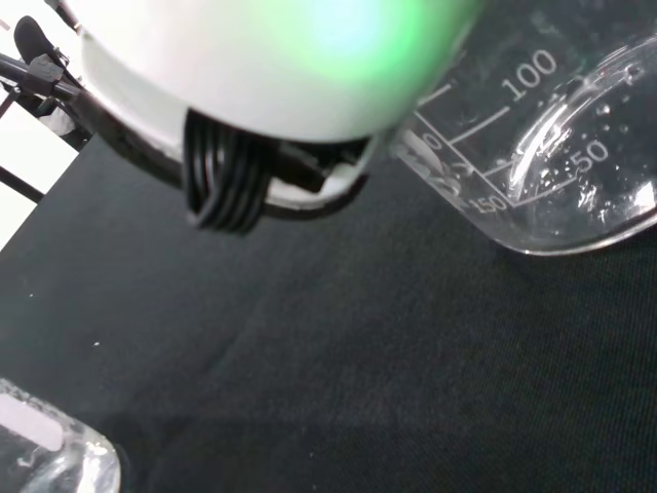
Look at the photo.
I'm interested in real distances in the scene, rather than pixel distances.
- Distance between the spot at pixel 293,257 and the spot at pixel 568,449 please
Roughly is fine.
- 12 centimeters
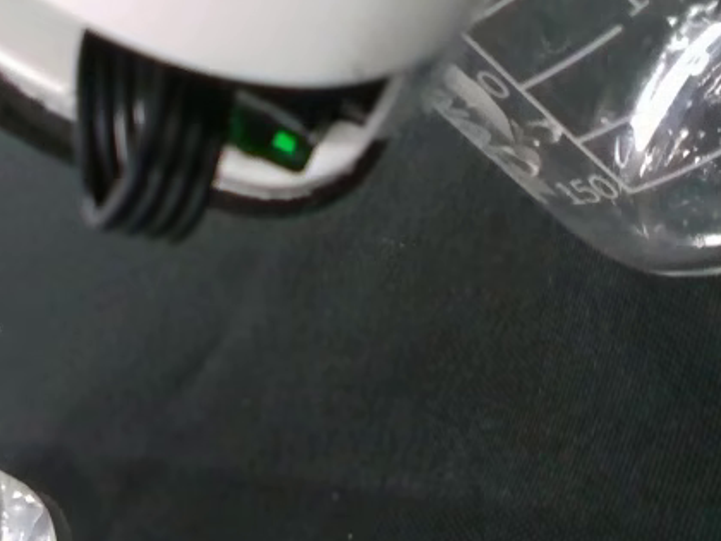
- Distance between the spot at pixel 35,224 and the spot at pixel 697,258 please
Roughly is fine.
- 22 centimeters
